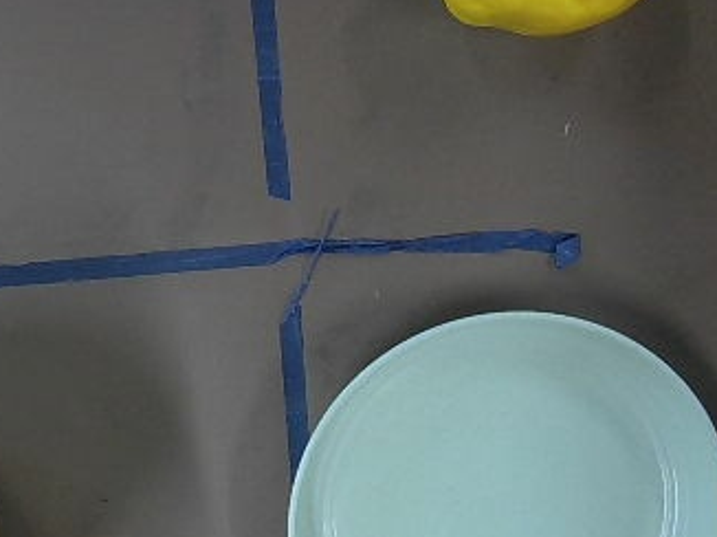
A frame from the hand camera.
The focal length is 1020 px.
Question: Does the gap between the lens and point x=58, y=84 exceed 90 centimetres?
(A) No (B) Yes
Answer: A

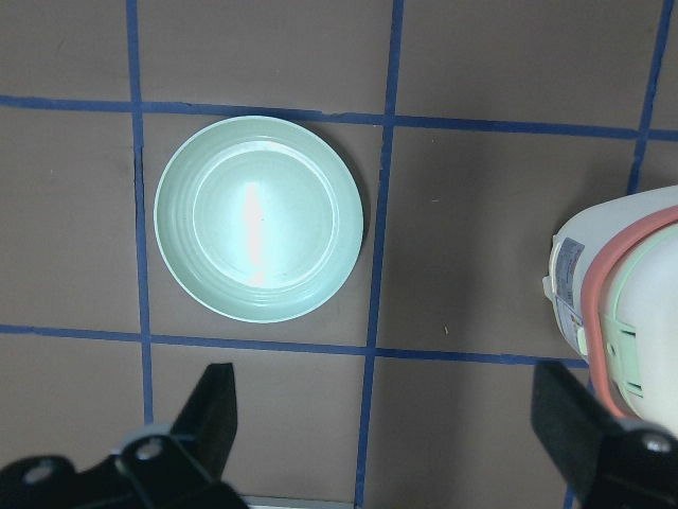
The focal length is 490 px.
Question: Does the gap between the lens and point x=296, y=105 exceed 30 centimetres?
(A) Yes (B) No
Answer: A

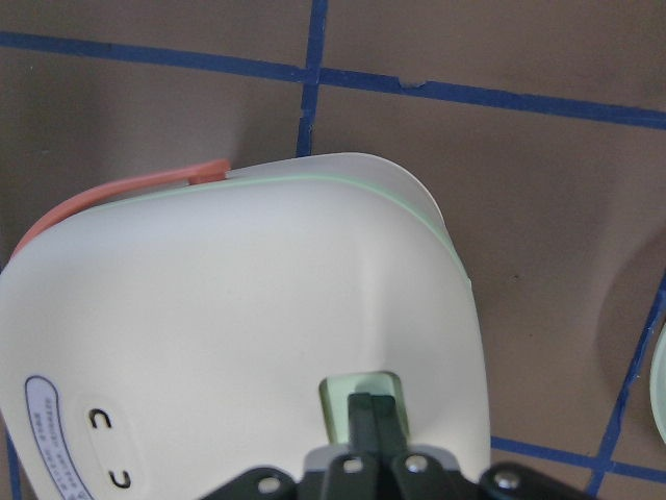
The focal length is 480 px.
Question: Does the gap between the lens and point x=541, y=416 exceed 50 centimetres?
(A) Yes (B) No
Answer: B

